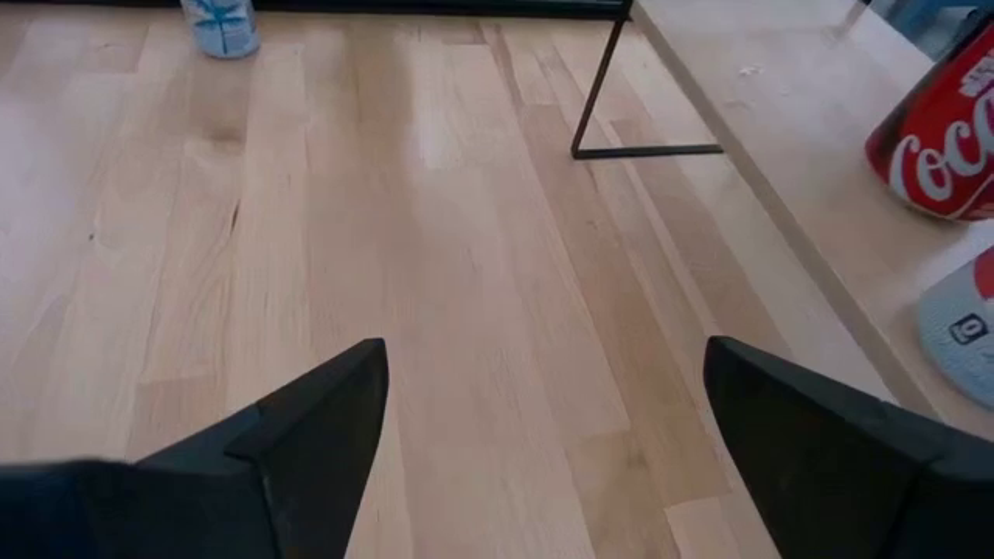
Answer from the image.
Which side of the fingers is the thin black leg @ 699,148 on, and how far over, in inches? 7.4 inches right.
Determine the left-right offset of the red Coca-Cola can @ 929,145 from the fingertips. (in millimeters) 182 millimeters right.
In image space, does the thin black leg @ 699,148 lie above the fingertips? Yes.
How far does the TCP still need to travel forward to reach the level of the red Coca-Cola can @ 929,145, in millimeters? 131 millimeters.
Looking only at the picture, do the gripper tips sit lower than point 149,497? No.
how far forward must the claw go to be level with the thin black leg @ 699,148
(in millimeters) 403 millimeters.
